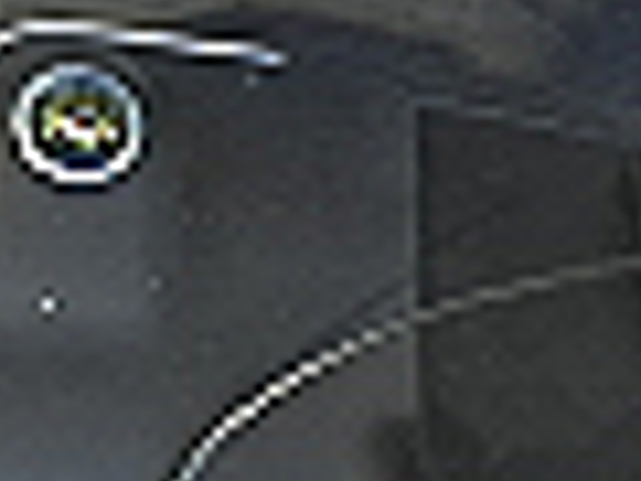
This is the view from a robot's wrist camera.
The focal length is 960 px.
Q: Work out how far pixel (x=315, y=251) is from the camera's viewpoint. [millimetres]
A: Looks like 480 mm.
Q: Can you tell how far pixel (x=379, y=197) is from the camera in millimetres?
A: 501 mm or so.
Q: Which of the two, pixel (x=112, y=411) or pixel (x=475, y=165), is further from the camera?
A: The farther one is pixel (x=475, y=165).
